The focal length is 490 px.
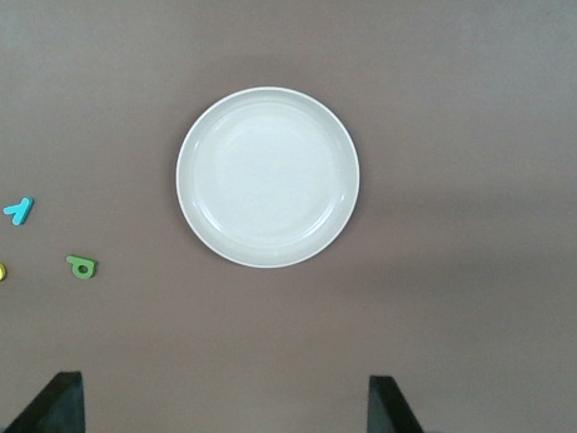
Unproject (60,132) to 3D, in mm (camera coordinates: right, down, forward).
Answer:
(-252, -93, 519)

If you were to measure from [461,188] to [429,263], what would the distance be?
0.310ft

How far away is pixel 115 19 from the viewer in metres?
0.497

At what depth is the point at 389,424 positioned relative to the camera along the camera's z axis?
123 mm

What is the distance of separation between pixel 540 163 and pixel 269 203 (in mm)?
311

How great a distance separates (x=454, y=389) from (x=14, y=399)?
21.78 inches

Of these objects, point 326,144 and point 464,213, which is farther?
point 464,213

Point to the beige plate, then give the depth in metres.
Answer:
[267,177], 0.542 metres

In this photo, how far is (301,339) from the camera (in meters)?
0.592

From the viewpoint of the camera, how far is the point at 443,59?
0.530 metres

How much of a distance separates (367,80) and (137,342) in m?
0.407

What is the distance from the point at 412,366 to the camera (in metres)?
0.608

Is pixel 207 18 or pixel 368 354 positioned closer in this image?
pixel 207 18

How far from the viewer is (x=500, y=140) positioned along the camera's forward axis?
55.4 centimetres

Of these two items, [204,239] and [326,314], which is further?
[326,314]

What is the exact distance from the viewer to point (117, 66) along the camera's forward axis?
508mm

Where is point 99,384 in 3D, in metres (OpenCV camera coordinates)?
(-0.235, 0.210, 0.591)

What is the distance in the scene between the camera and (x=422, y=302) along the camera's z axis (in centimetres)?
59.0
